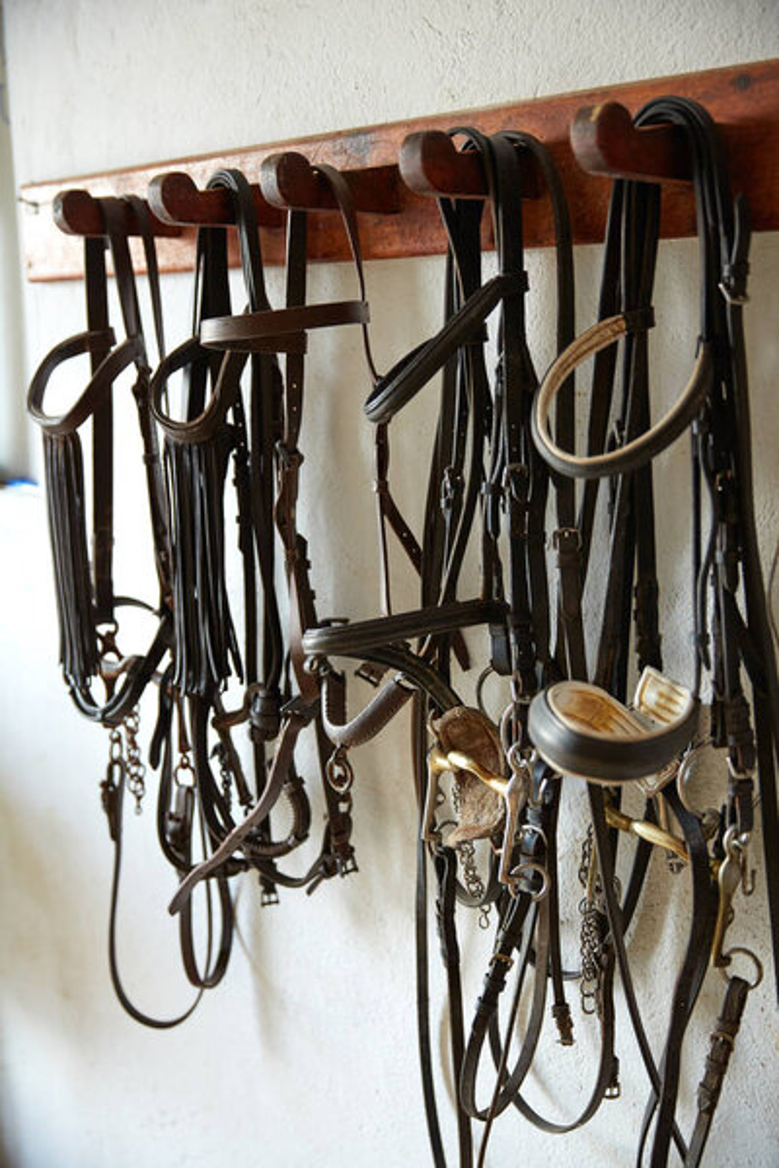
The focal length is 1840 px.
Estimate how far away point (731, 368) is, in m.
1.561
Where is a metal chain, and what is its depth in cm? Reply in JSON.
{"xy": [593, 927], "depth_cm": 179.9}
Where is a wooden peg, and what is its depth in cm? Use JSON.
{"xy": [203, 203], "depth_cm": 186.1}
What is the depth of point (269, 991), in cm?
232.5
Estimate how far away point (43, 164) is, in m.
2.327
